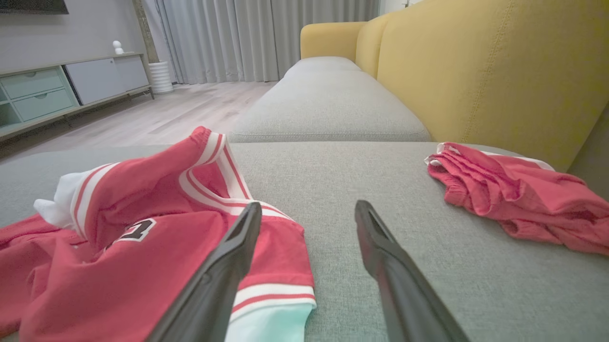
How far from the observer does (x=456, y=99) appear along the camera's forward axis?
0.541 metres

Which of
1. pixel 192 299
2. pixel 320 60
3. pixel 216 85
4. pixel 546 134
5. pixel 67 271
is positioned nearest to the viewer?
pixel 192 299

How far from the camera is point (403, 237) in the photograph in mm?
215

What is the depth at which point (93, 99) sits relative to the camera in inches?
78.16

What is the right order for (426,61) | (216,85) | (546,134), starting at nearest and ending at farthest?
(546,134), (426,61), (216,85)

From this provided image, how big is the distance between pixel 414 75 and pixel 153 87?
3.163 m

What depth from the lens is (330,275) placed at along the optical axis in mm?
186

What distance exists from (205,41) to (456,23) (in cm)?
371.7

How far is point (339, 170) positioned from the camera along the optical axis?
31.9 cm

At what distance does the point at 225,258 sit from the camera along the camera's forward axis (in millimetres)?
77

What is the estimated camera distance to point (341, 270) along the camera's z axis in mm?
188

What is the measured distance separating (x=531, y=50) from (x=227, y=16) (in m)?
3.740

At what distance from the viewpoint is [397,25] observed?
1052mm

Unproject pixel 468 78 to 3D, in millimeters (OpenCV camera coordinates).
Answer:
(357, -245, 499)

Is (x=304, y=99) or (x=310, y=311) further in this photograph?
(x=304, y=99)

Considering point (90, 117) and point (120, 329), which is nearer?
point (120, 329)

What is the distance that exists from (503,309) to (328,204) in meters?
0.164

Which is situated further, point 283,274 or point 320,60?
point 320,60

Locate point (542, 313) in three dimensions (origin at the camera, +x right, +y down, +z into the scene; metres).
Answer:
(0.169, 0.088, 0.157)

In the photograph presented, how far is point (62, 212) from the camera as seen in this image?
0.606 feet

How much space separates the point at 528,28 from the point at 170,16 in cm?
414.0

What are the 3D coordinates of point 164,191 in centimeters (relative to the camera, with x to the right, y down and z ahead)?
(-12.6, 0.2, 21.0)

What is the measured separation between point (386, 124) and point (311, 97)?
284mm
